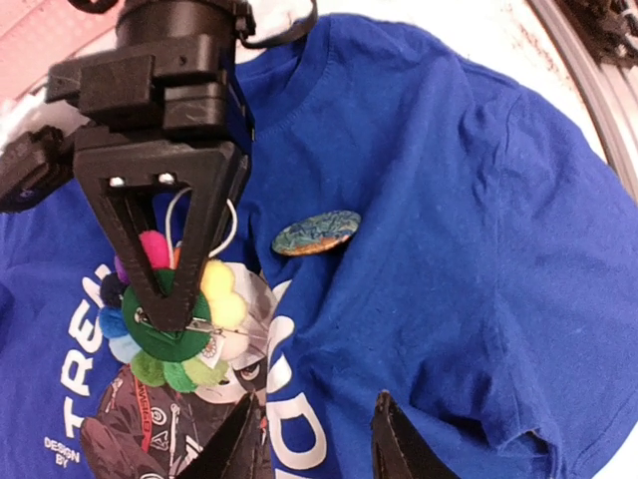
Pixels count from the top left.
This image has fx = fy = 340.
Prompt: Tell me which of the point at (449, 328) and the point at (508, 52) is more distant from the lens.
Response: The point at (508, 52)

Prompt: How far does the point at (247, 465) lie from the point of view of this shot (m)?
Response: About 0.077 m

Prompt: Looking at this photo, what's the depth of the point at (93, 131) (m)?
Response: About 0.107 m

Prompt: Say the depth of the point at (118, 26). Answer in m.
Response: About 0.113 m

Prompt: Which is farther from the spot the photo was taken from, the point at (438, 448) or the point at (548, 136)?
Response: The point at (548, 136)

